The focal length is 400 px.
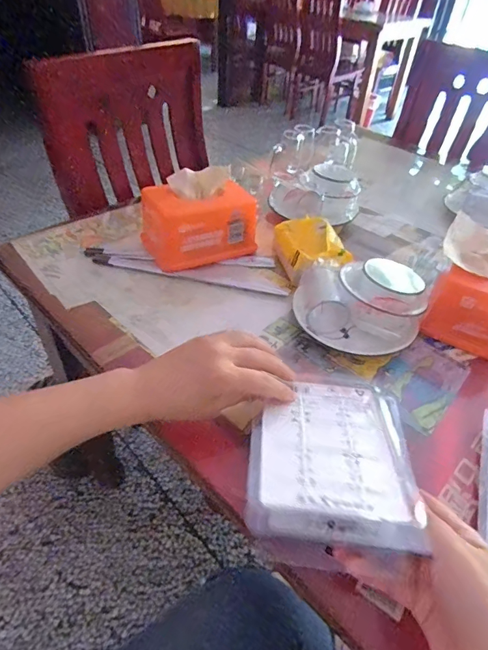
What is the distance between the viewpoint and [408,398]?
0.448 metres

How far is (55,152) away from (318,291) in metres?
0.543

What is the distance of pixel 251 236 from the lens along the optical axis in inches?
24.33

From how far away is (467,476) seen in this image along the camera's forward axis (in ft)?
1.252

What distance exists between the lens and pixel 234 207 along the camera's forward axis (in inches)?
22.62

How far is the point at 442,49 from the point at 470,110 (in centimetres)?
17.3

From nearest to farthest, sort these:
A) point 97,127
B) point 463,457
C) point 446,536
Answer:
point 446,536, point 463,457, point 97,127

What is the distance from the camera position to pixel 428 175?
104.2 centimetres

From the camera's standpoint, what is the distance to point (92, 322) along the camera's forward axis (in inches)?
19.70

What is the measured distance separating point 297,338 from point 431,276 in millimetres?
269

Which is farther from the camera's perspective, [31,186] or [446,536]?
[31,186]

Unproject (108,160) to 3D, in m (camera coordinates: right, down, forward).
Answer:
(-0.271, -0.330, 0.808)

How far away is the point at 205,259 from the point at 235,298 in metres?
0.085

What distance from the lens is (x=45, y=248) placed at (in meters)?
0.617

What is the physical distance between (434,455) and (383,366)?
115 millimetres

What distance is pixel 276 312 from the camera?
1.775ft

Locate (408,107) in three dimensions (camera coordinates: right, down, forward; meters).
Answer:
(0.443, -0.585, 1.080)

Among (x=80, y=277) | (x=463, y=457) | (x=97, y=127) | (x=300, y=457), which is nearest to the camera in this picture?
(x=300, y=457)

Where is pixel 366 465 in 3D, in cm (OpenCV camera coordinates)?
(10.1, 11.6, 33.1)

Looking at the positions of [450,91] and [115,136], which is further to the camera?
[450,91]

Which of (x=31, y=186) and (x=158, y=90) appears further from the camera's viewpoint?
(x=158, y=90)

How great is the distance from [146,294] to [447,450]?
407 mm

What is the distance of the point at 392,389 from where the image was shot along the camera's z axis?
0.456 m
